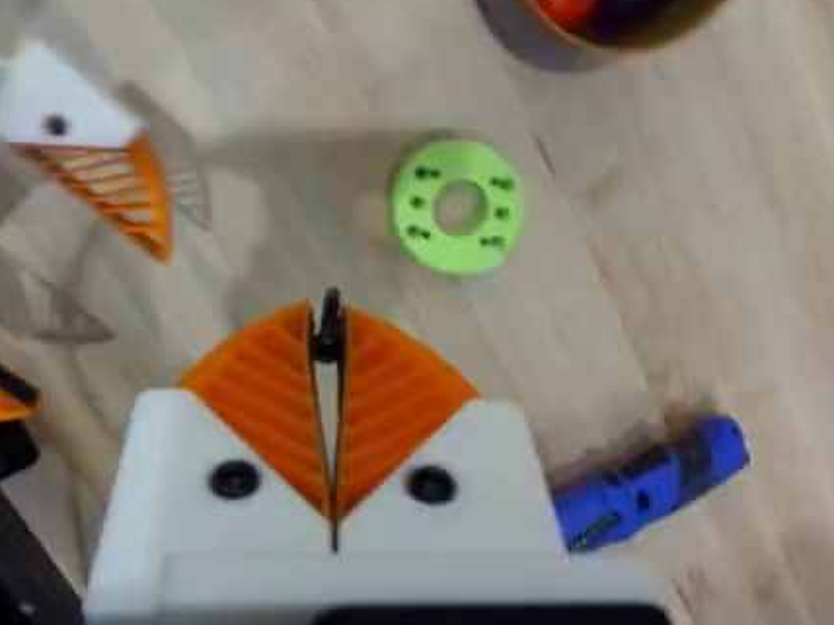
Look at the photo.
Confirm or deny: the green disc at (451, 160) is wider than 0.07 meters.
Yes
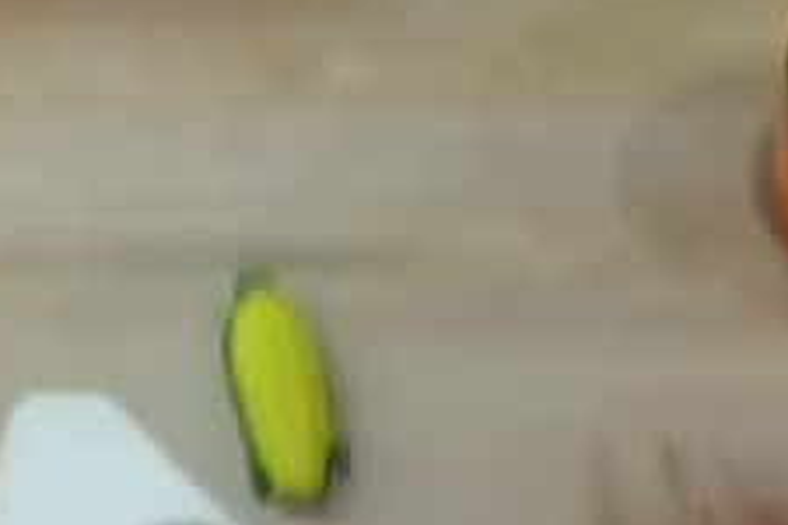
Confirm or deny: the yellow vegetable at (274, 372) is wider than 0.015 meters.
Yes
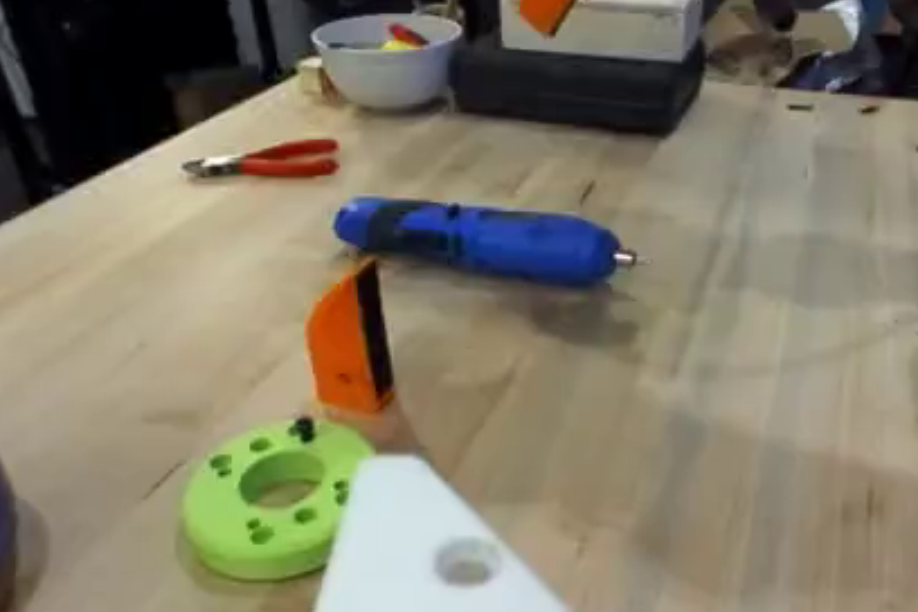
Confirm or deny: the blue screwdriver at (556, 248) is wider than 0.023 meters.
Yes
